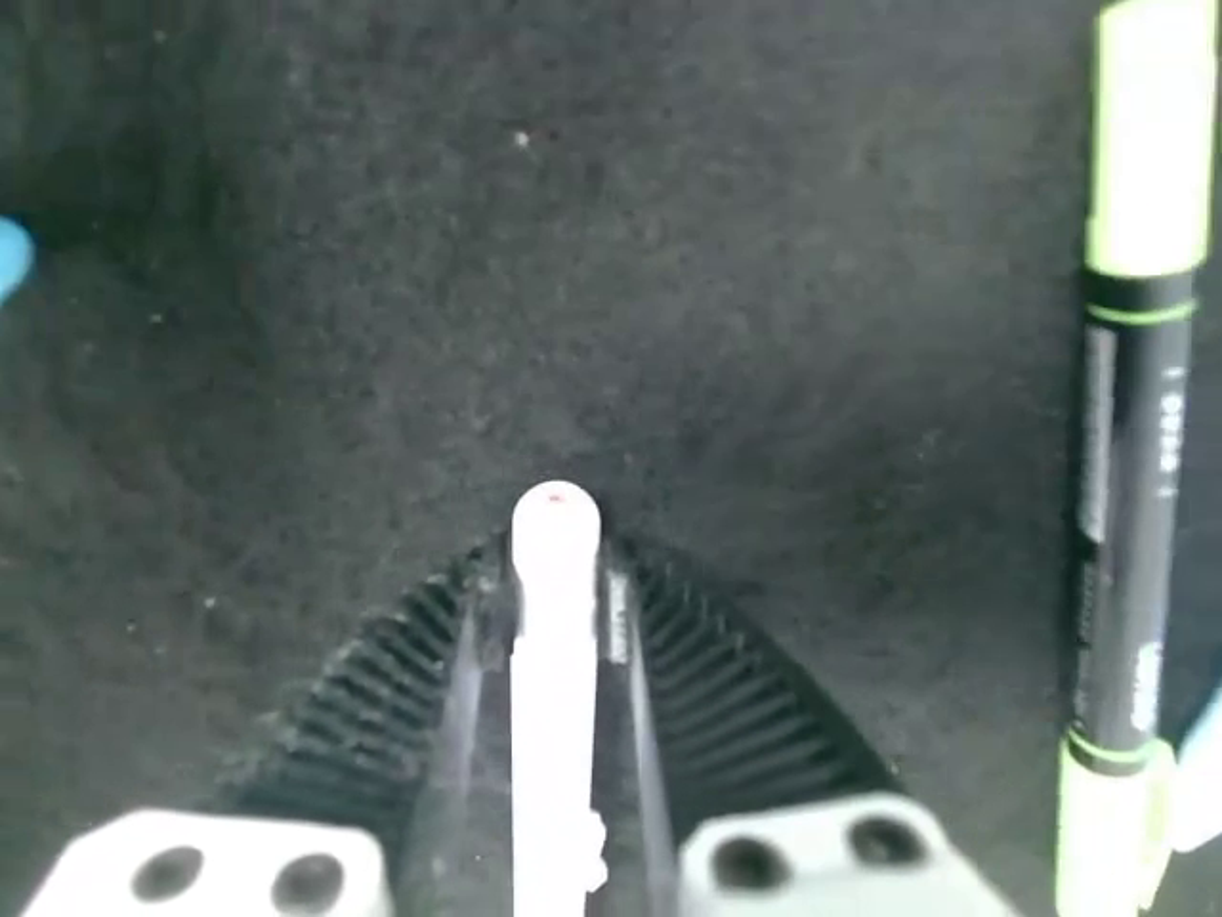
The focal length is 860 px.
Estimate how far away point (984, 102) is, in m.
0.09
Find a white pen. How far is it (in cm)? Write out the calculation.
Position in the image: (554, 660)
Edges: (510, 700), (594, 698)
Apparent size = √((594 - 510)² + (700 - 698)²) = 84 px
Actual size ≈ 1.3 cm
Depth = focal length × actual size / apparent size = 860 × 1.3 / 84 = 13.3 cm
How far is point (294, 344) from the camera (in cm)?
10.9
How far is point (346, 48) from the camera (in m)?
0.09
